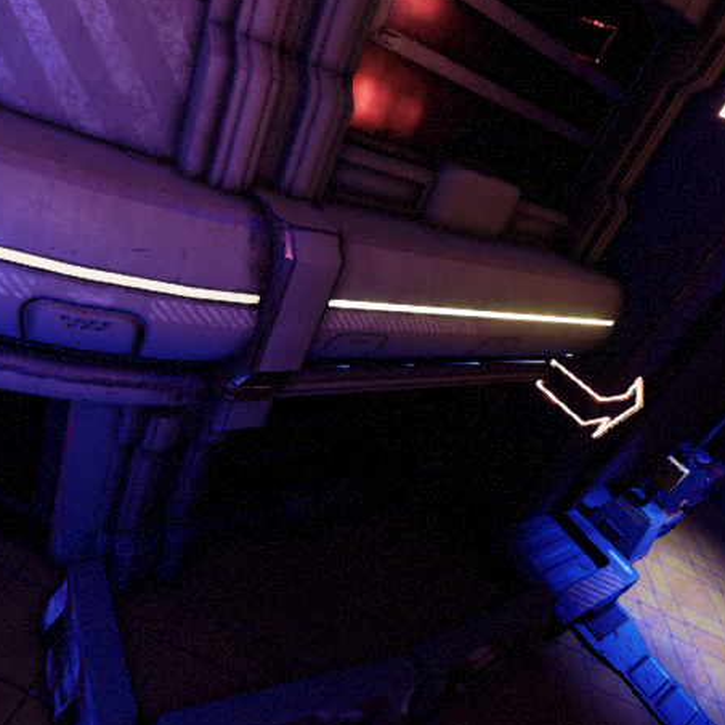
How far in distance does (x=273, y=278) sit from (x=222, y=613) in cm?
451

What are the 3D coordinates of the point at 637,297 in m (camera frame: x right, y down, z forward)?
(3.41, -0.82, 6.35)

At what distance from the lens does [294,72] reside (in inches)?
132

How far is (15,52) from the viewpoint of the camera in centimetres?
297

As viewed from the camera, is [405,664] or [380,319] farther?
[405,664]

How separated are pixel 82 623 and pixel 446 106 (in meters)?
5.63

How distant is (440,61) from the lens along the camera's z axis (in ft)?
14.0

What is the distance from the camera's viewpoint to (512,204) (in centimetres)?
539

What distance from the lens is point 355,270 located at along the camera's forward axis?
3745mm

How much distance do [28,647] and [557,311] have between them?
6288 mm

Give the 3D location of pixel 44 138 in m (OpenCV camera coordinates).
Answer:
(-1.84, -1.30, 2.92)

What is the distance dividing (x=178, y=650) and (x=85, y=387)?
343cm

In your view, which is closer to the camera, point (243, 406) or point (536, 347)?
point (243, 406)

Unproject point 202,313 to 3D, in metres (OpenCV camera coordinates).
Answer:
(-0.99, -0.31, 3.18)

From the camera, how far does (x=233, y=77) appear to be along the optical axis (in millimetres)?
3071

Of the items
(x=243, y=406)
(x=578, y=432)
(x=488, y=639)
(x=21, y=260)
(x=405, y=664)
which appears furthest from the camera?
(x=578, y=432)

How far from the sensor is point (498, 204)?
207 inches

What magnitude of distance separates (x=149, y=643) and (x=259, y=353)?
387 cm

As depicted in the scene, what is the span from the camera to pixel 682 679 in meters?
7.88

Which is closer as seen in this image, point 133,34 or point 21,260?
point 21,260

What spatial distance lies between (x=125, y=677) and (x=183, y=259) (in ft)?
11.8

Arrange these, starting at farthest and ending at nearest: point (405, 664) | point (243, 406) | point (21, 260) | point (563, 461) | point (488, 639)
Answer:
point (563, 461)
point (488, 639)
point (405, 664)
point (243, 406)
point (21, 260)

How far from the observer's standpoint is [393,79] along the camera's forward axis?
4.23 meters
